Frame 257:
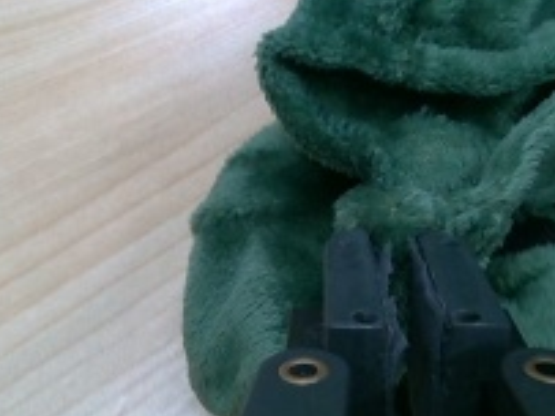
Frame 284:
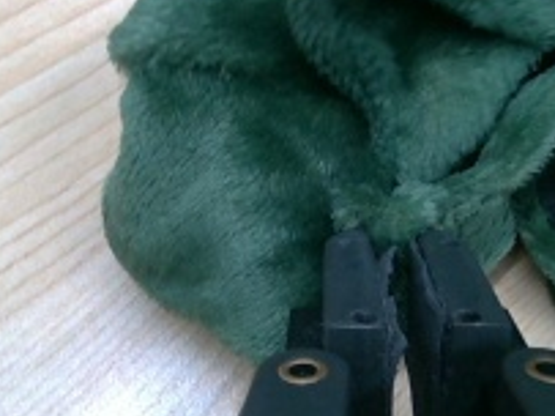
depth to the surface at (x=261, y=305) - 4.2in.
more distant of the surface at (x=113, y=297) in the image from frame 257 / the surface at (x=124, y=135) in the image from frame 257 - The surface at (x=124, y=135) in the image from frame 257.
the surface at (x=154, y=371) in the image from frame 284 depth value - 5.5in.
